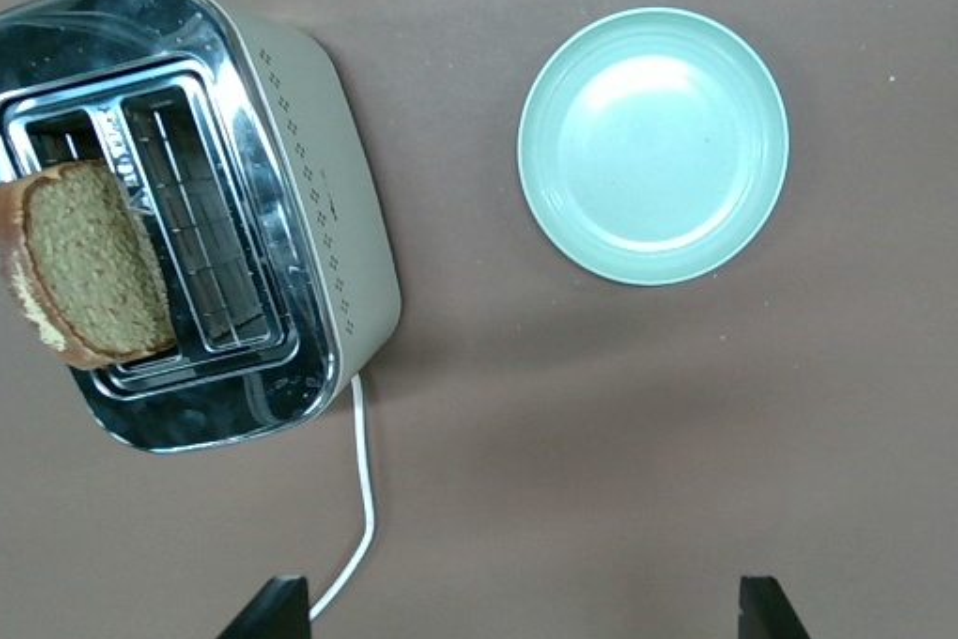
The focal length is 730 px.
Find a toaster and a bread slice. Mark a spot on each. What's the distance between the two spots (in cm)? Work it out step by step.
Toaster: at (215, 109), depth ≈ 37.5 cm
Bread slice: at (72, 252), depth ≈ 36.5 cm
Offset across the image ≈ 10.1 cm
Depth offset = 37.5 - 36.5 = 1.0 cm
Straight-line distance = √(offset across the image² + depth offset²) = √(10.1² + 1.0²) = 10.1 cm
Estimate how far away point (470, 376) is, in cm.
60.0
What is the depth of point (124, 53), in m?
0.364
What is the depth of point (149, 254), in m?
0.395
